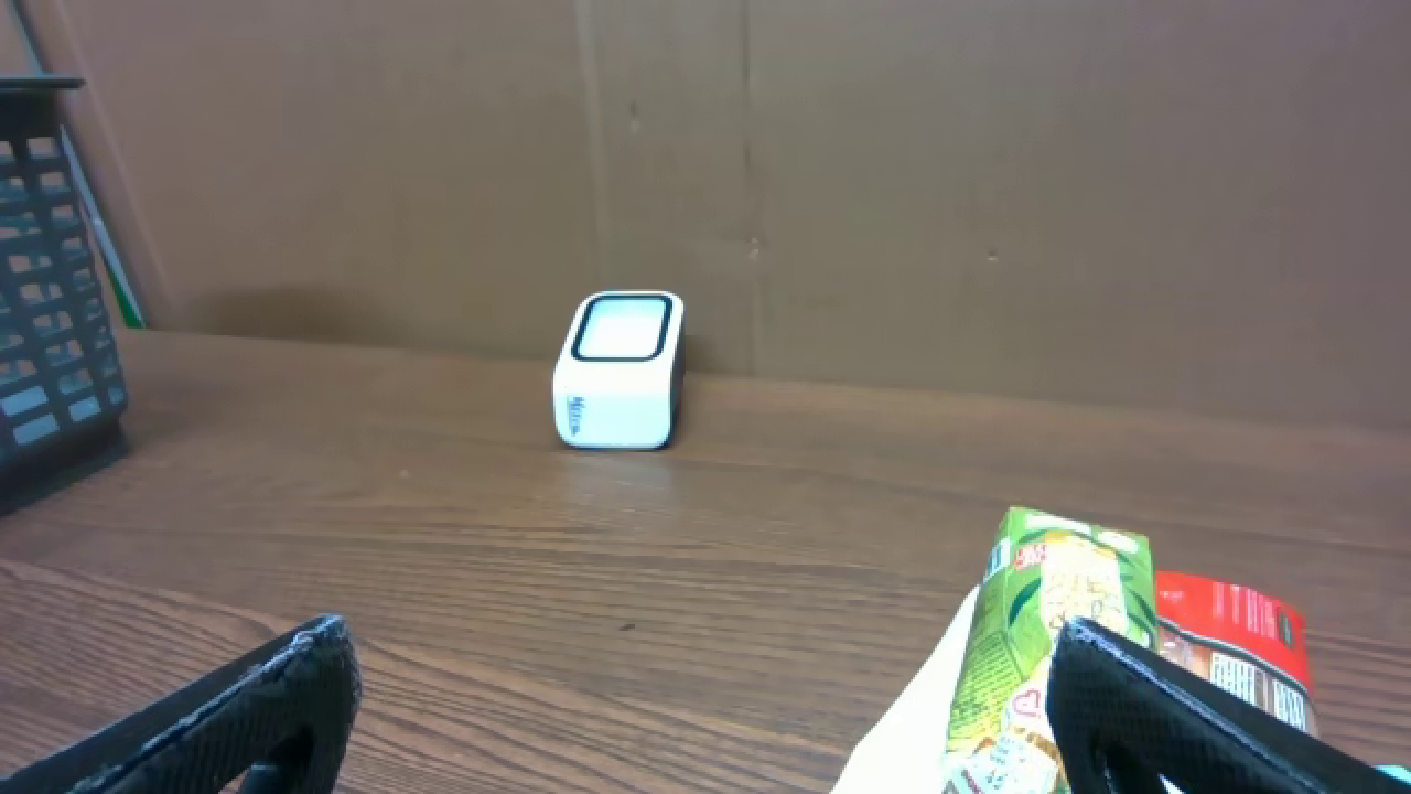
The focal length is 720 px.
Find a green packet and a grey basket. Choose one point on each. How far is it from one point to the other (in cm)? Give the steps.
Green packet: at (1070, 565), depth ~ 26.0 cm
Grey basket: at (60, 373), depth ~ 51.7 cm
Offset across the image ~ 60.8 cm
Depth offset = 51.7 - 26.0 = 25.7 cm
Straight-line distance = sqrt(offset across the image**2 + depth offset**2) = sqrt(60.8**2 + 25.7**2) = 66.0 cm
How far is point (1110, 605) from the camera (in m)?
0.241
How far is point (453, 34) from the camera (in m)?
0.640
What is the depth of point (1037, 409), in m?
0.582
